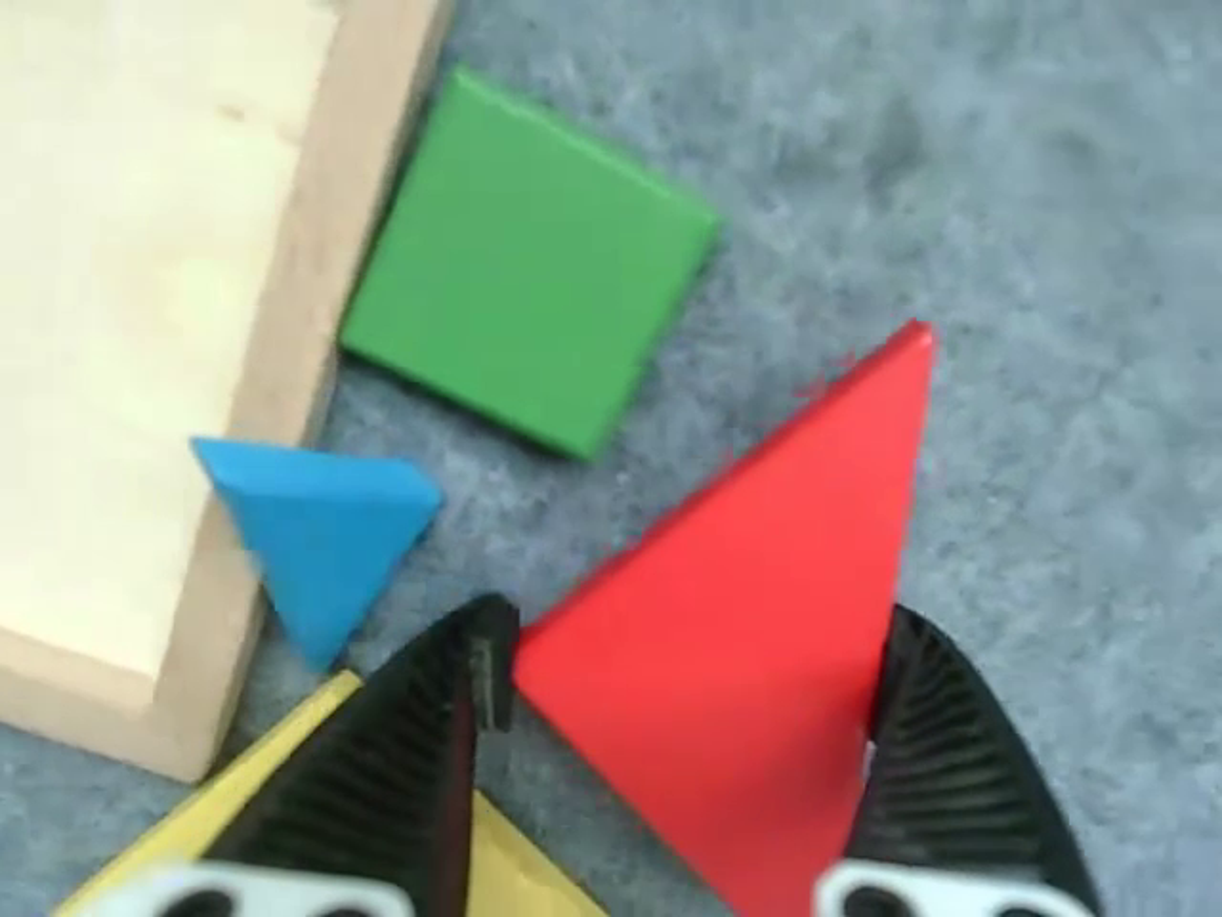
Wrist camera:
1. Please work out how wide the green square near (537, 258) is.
34 mm
